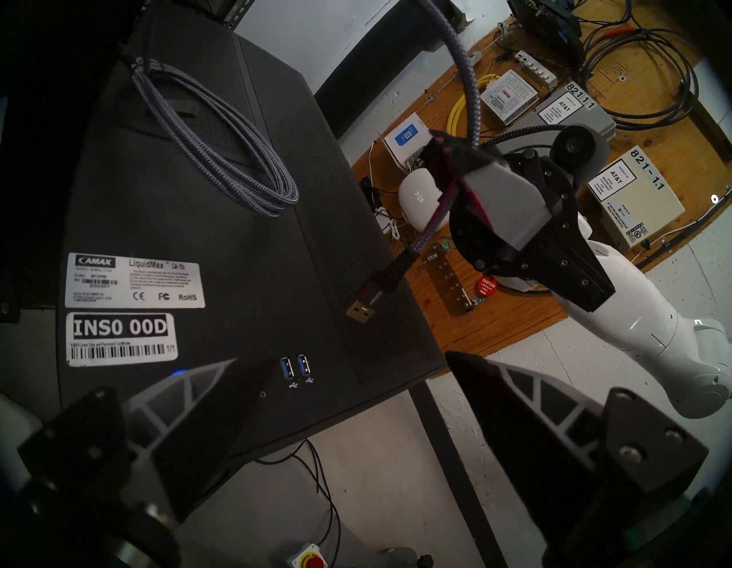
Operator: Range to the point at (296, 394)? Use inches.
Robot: 6.5 in
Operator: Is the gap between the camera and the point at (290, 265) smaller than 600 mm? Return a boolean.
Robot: true
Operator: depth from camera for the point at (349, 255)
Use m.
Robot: 0.293 m
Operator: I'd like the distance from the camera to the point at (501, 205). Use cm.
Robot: 10.4 cm
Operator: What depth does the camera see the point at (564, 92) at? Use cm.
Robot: 78.4 cm
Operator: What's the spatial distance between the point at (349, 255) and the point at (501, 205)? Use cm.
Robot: 20.1 cm
